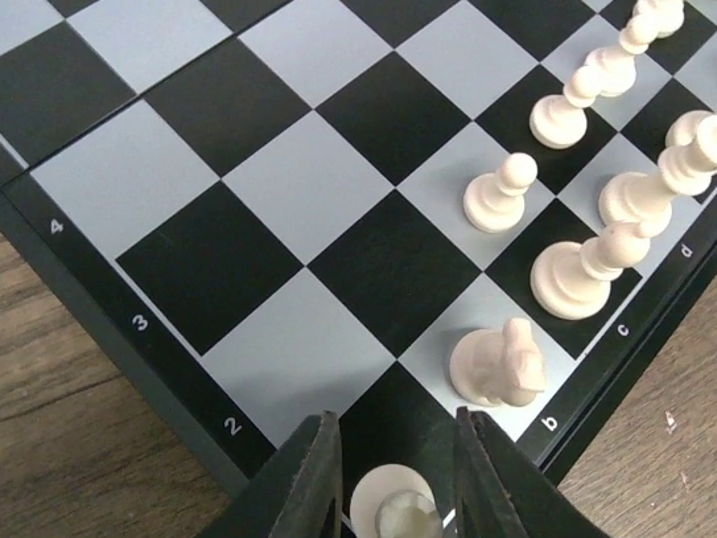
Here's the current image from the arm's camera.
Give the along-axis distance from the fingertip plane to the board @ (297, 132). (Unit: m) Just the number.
0.067
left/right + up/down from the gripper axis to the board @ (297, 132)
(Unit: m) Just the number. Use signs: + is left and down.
[+0.027, -0.043]
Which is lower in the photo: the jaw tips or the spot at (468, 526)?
the spot at (468, 526)
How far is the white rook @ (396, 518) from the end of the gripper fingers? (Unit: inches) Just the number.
0.5
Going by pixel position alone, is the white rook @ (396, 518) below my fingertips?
yes
